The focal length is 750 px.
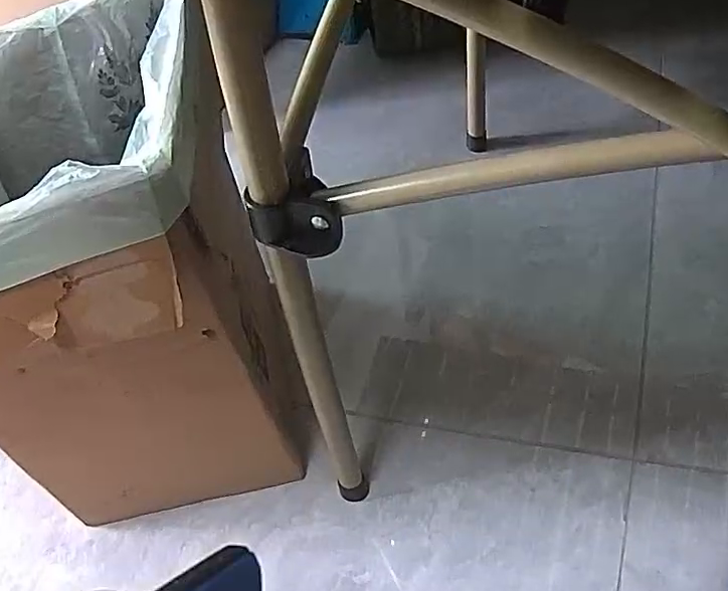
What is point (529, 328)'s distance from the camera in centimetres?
66.4

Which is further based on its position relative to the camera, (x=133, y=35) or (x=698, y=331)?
(x=698, y=331)

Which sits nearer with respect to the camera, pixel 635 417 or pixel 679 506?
pixel 679 506

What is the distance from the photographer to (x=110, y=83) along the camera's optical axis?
1.701 feet

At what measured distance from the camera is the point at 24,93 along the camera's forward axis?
51.4 cm

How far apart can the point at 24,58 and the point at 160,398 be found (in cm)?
27.0

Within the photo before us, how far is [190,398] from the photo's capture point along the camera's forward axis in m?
0.486

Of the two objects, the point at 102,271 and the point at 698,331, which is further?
the point at 698,331

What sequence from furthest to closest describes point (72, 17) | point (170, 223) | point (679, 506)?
point (679, 506) → point (72, 17) → point (170, 223)

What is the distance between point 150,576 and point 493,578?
0.277m

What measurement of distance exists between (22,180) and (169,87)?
0.254m

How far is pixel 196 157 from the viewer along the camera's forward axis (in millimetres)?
415

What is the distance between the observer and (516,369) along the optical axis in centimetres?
63.8

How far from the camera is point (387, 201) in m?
0.328

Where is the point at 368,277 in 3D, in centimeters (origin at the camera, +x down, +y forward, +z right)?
(-1.7, 72.7, 0.4)

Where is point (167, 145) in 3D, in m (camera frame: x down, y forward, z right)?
(-0.073, 0.353, -0.097)

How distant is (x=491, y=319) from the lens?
67.6cm

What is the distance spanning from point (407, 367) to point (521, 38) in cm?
45.4

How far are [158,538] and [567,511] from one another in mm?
335

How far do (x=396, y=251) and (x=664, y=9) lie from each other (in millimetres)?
601

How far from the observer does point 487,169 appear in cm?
29.9

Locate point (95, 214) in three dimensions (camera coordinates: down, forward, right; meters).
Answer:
(-0.040, 0.345, -0.130)

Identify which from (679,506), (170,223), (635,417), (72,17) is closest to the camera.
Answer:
(170,223)
